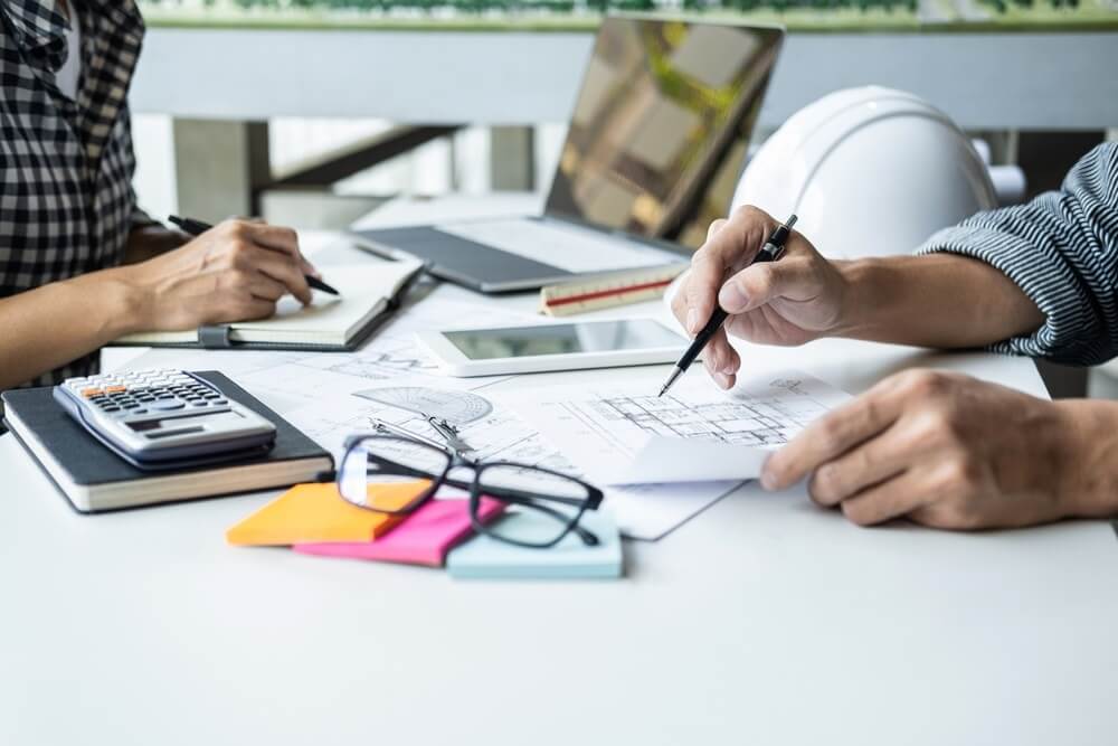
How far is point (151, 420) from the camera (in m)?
0.739
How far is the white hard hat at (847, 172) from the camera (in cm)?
120.9
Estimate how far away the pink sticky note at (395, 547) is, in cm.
64.0
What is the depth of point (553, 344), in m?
1.000
